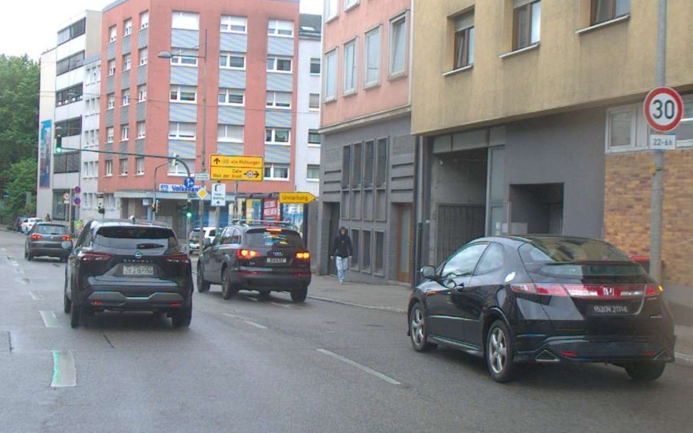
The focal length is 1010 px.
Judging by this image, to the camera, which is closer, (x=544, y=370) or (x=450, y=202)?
(x=544, y=370)

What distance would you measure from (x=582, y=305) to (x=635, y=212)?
9.34 meters

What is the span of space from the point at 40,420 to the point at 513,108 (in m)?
16.0

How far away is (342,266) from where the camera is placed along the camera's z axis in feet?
107

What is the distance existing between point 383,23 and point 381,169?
4.30 m

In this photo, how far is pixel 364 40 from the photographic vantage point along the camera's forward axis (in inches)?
1309

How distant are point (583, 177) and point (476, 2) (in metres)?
5.73

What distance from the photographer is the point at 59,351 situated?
1217cm

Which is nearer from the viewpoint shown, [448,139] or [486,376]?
[486,376]

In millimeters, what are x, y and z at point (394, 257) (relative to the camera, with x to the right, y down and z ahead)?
(1457, 1179, 30716)

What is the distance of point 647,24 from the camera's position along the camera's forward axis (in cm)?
1733

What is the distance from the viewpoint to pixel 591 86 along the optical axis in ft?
62.6

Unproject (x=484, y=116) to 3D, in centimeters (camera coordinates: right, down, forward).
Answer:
(314, -218, 2344)

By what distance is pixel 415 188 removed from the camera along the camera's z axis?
28.7 m

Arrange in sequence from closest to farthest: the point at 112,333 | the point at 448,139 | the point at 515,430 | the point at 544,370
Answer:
the point at 515,430, the point at 544,370, the point at 112,333, the point at 448,139

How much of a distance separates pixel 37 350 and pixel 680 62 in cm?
1083

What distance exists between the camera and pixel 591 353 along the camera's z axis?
31.4 ft

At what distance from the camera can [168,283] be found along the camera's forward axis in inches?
565

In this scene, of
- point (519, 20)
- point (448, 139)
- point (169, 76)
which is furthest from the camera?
point (169, 76)

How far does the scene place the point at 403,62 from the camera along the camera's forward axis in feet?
97.6

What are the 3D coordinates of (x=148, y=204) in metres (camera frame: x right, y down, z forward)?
(-15.47, -0.85, 78.00)

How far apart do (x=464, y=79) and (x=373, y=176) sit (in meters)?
8.14

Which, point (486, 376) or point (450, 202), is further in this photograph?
point (450, 202)
